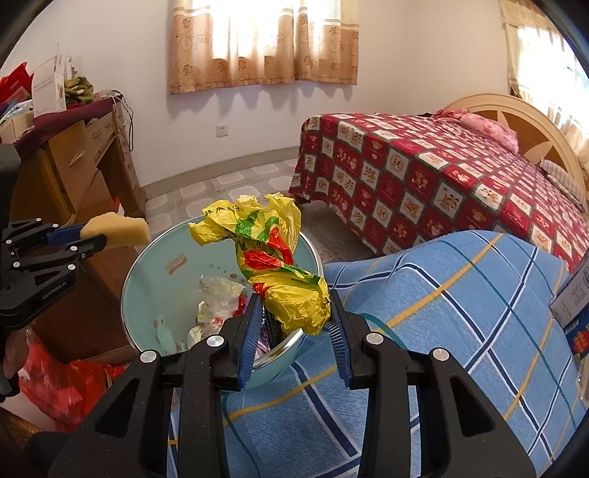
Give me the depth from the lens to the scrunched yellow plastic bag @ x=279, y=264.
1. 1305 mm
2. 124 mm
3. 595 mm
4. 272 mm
2
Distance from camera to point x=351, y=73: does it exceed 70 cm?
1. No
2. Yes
2
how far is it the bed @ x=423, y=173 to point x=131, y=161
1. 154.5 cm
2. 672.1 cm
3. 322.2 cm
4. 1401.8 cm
1
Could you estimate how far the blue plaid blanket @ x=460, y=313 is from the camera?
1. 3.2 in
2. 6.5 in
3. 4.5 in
2
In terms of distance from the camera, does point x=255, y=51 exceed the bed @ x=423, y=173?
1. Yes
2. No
1
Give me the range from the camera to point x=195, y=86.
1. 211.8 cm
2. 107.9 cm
2
